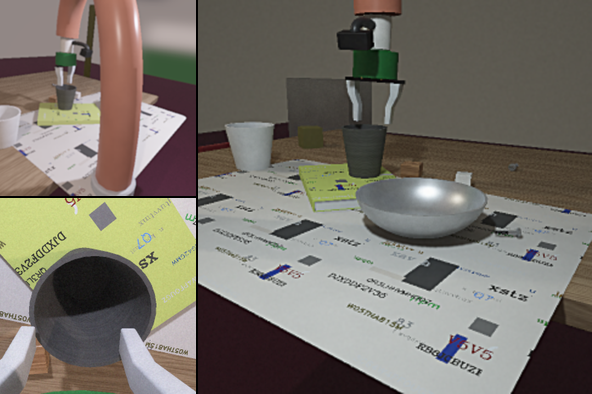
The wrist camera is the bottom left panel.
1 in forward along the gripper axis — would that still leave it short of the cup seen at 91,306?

Yes.

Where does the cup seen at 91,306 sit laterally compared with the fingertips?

0.5 in to the right.

